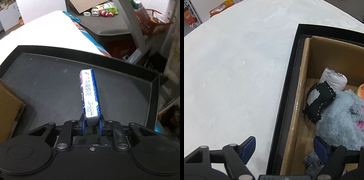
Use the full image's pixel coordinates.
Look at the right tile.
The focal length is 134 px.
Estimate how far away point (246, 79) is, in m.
0.270
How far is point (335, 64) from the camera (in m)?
0.198
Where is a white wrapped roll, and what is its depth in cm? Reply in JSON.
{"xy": [333, 78], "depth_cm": 19.2}
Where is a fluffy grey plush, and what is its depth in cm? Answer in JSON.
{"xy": [346, 120], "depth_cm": 14.7}
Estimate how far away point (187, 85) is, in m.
0.290
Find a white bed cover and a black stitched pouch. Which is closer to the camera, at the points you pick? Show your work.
White bed cover: at (223, 67), depth ≈ 29.3 cm
Black stitched pouch: at (320, 102), depth ≈ 18.2 cm
Depths: 18.2 < 29.3
Answer: black stitched pouch
